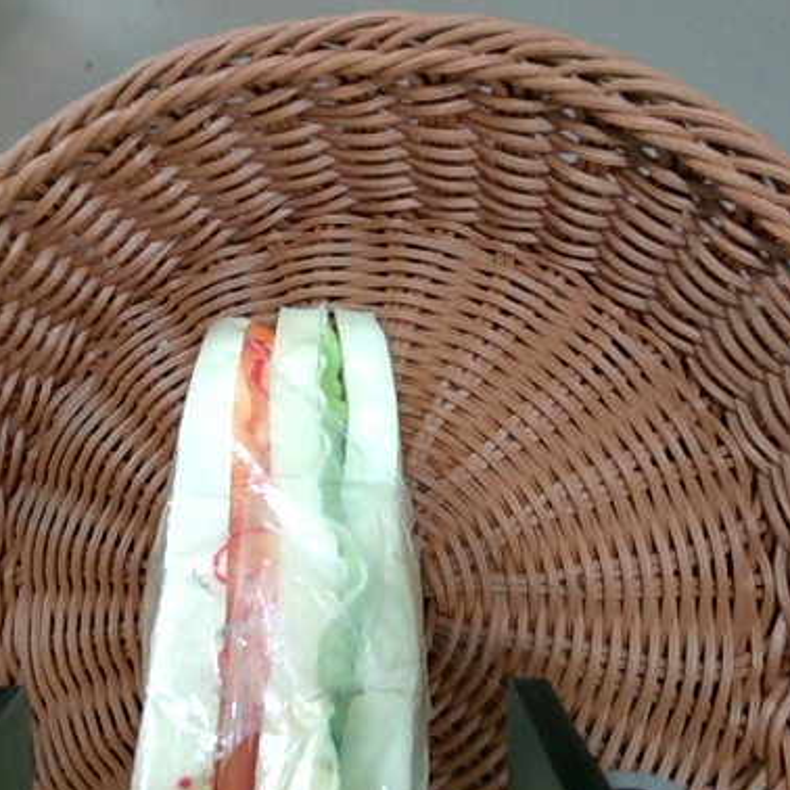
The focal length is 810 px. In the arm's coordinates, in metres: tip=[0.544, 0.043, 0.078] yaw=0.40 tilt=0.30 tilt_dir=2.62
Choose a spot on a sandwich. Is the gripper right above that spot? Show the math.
Sandwich: pixel (287, 592)
Spot straight below the gripper: (264, 656)
Gap right in the image ≈ 0.008 m
Gap up in the image ≈ 0.015 m
Image right, in the arm's axes = (cos(yaw), sin(yaw)) = (cos(0.40), sin(0.40)) = (0.921, 0.389)
Image up, in the arm's axes = (-sin(yaw), cos(yaw)) = (-0.389, 0.921)
Move = gap right · image right + gap up · image up = 0.008 · (0.921, 0.389) + 0.015 · (-0.389, 0.921) = (0.002, 0.017) m
Target = tip + move = (0.544, 0.043) + (0.002, 0.017) = (0.546, 0.060) m
Length of the move = √(0.002² + 0.017²) = 0.017 m
Lined up (within 0.02 m)? 0.017 < 0.02, so yes
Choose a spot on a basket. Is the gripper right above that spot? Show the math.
Basket: pixel (655, 301)
Spot straight below the gripper: (264, 656)
Gap right in the image ≈ 0.092 m
Gap up in the image ≈ 0.079 m
Image right, in the arm's axes = (cos(yaw), sin(yaw)) = (cos(0.40), sin(0.40)) = (0.921, 0.389)
Image up, in the arm's axes = (-sin(yaw), cos(yaw)) = (-0.389, 0.921)
Move = gap right · image right + gap up · image up = 0.092 · (0.921, 0.389) + 0.079 · (-0.389, 0.921) = (0.054, 0.109) m
Target = tip + move = (0.544, 0.043) + (0.054, 0.109) = (0.598, 0.152) m
Length of the move = √(0.054² + 0.109²) = 0.122 m
Lined up (within 0.02 m)? 0.122 ≥ 0.02, so no
